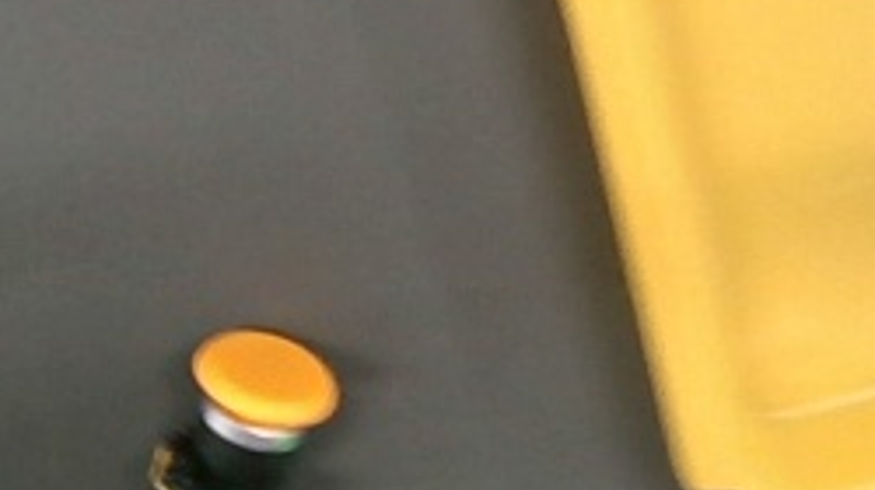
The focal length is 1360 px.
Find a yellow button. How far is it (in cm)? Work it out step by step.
Position in the image: (257, 376)
Endpoints: (193, 356), (336, 404)
Span in pixels = √((336 − 193)² + (404 − 356)²) = 151 px
Physical span ≈ 4.2 cm
Distance from the camera = focal length × physical span ÷ span in pixels = 1360 × 4.2 ÷ 151 = 37.8 cm
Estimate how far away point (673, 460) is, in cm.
37.7
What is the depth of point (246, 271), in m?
0.390
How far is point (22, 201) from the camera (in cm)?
38.4
